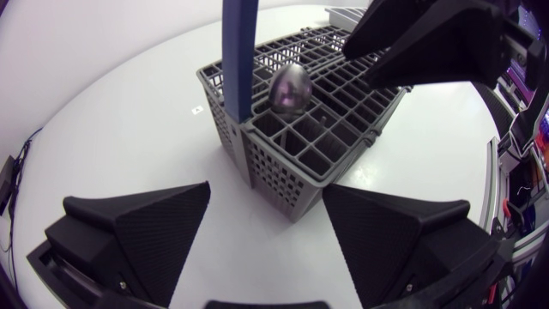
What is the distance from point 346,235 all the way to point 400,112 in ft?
1.07

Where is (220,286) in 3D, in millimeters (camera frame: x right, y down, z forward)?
(-48, 152, 157)

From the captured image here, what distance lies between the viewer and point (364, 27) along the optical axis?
0.345ft

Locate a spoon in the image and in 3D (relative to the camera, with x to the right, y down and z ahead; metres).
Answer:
(289,86), at (0.014, -0.033, 0.115)

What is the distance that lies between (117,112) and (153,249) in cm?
37.8

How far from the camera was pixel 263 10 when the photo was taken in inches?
24.56

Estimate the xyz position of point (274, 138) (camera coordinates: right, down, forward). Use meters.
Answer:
(0.005, -0.001, 0.121)

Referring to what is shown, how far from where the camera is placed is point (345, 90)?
155 mm

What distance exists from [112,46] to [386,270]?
0.68m

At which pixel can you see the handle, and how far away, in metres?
(240, 51), 0.089 metres

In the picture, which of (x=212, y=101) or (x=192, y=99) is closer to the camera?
(x=212, y=101)

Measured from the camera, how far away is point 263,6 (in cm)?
64.1

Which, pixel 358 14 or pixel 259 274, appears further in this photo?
pixel 358 14

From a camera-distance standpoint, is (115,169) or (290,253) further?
(115,169)

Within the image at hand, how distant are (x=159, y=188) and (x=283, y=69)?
21.2 cm

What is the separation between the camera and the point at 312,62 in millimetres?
175

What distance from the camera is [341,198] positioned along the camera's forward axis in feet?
0.29

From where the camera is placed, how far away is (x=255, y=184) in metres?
0.21

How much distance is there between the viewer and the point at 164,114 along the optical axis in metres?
0.30
